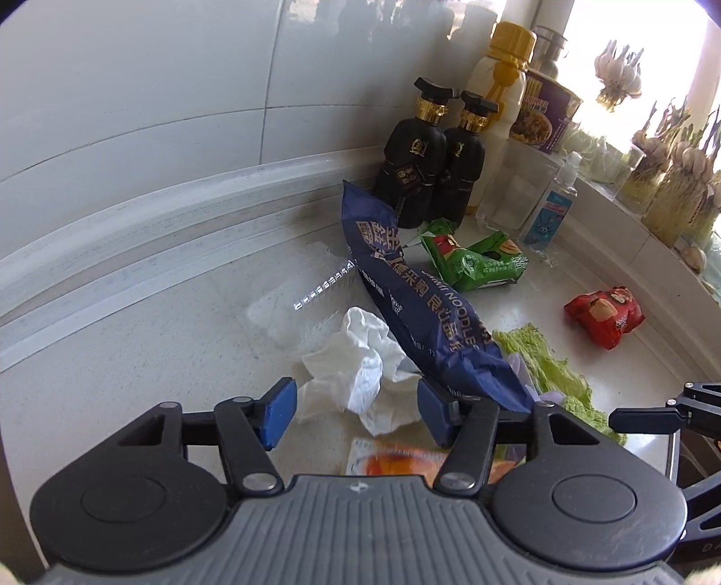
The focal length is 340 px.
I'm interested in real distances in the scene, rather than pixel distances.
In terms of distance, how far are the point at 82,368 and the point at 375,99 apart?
336 millimetres

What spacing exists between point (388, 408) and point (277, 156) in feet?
0.708

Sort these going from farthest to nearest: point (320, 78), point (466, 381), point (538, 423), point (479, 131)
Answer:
point (479, 131) → point (320, 78) → point (466, 381) → point (538, 423)

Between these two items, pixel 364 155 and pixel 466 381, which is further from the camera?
pixel 364 155

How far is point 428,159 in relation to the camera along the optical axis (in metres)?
0.294

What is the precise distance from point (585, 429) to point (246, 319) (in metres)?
0.203

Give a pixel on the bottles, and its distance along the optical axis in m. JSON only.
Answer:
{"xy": [432, 157], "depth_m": 0.293}

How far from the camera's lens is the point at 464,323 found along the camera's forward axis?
0.186 m

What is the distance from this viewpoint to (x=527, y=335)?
0.844 ft

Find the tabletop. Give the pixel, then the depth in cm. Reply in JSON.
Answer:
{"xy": [180, 360], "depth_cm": 18.3}

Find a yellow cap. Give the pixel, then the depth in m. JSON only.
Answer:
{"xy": [513, 42], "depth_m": 0.247}

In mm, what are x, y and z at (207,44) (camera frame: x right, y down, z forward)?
(-96, -166, 145)

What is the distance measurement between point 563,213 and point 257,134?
347 mm

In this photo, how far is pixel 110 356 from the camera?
0.555 ft

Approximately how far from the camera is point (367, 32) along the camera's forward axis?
0.703 feet

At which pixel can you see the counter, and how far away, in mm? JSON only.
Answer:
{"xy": [134, 341], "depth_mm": 182}

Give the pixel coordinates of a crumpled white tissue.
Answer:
(360, 365)

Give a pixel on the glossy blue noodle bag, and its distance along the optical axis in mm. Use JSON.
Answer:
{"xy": [418, 296], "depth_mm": 204}

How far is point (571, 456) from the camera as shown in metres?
0.057

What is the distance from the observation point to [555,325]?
0.288 meters

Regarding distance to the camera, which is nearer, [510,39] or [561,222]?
[510,39]

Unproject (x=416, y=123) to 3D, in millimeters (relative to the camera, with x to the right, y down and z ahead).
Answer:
(54, -174, 278)

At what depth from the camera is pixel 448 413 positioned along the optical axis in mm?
98
